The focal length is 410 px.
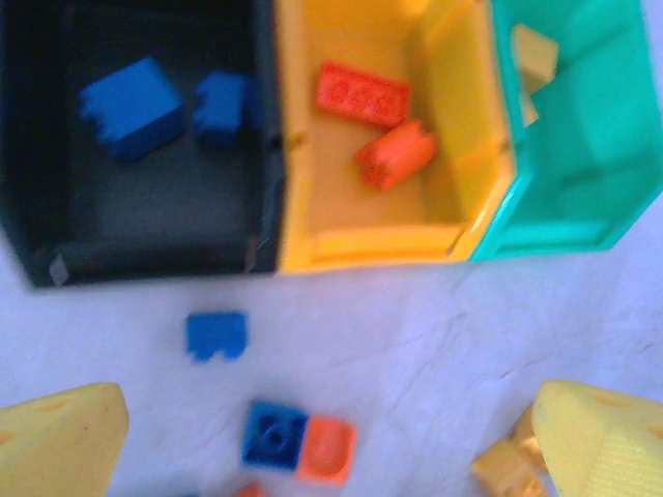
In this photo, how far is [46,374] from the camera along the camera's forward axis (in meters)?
0.216

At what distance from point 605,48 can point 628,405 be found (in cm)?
28.4

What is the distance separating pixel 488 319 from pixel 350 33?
0.224 m

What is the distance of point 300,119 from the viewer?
0.609 feet

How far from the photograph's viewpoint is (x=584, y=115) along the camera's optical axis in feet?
0.929

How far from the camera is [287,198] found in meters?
0.190

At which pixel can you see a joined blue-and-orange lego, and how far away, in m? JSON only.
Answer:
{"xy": [300, 443], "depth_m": 0.227}

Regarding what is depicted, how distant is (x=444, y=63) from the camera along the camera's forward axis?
0.793 feet

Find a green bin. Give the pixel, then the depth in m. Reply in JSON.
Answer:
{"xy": [580, 206], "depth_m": 0.290}

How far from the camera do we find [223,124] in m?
0.225

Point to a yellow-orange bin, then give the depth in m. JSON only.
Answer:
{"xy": [362, 242], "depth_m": 0.227}

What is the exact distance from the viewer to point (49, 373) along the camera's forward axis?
216 mm

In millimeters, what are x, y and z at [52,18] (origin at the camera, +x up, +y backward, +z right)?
(134, -233, -158)

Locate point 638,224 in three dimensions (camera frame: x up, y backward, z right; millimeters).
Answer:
(22, -344, 268)

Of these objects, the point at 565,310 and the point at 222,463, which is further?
the point at 565,310

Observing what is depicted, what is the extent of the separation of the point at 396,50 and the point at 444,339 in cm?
20.7

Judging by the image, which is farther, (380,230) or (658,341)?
(658,341)

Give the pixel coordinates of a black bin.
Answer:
(134, 239)

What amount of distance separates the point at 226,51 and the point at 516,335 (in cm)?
28.3

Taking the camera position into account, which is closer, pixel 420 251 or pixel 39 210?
pixel 39 210

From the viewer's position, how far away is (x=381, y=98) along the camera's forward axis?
0.270m
